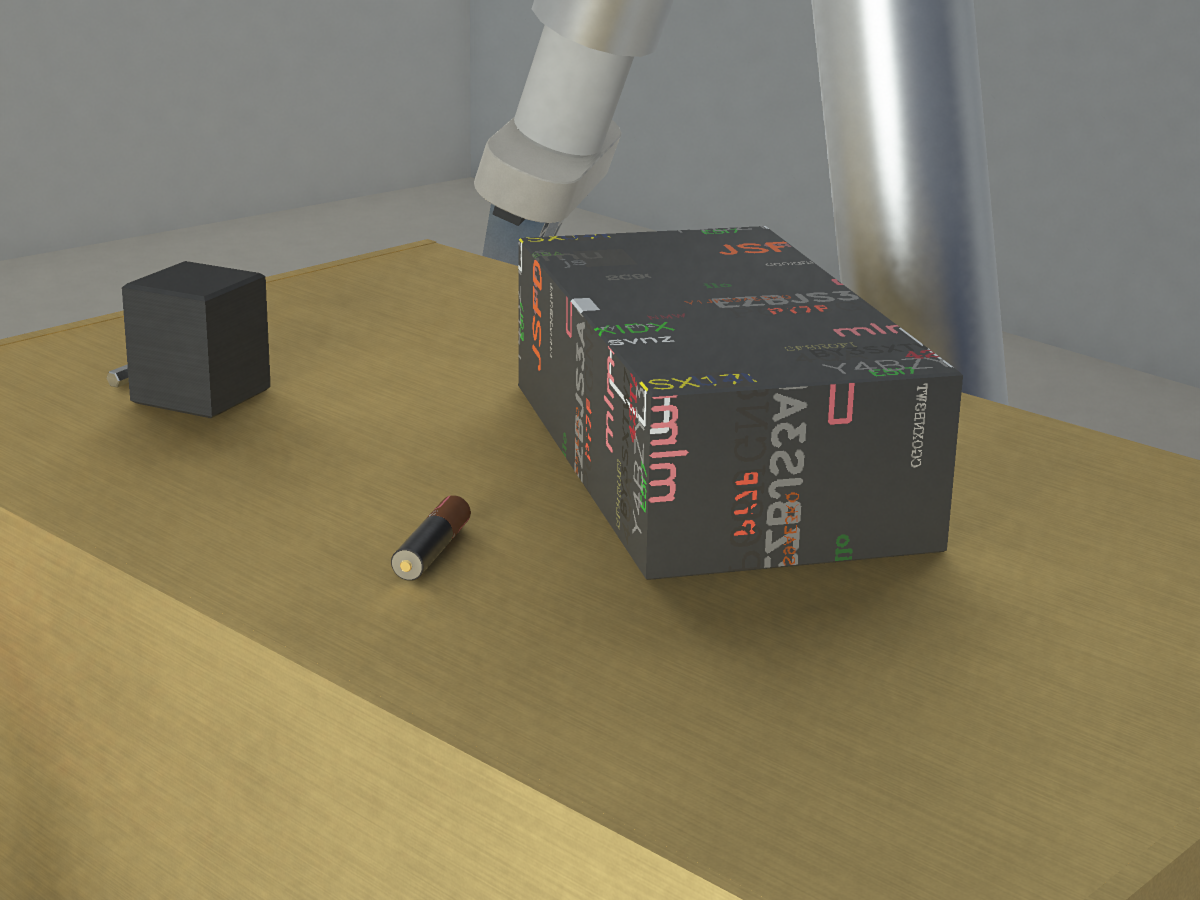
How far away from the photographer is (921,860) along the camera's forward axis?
0.437 metres

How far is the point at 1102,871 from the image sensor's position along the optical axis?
0.434 m

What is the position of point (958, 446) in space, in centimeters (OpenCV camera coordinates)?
(12.9, -0.1, 68.6)

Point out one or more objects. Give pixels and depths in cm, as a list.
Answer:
- box (734, 401): 56.0 cm
- battery (430, 538): 57.8 cm

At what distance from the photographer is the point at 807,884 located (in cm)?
42.7

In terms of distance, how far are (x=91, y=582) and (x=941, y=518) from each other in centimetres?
26.4

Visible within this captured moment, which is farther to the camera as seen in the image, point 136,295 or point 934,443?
point 136,295

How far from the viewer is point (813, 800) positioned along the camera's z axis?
1.510ft

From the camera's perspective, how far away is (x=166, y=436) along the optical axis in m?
0.680

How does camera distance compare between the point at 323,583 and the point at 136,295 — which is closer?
the point at 323,583

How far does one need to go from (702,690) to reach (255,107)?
166.87 inches

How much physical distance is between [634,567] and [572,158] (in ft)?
1.556

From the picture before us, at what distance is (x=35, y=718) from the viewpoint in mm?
640

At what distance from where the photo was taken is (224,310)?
0.692 m

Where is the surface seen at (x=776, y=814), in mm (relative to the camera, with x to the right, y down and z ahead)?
(42, 87, 454)

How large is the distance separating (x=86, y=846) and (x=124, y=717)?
2.67 inches

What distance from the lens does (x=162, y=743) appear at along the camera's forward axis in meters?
0.584

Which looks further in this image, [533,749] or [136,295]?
[136,295]
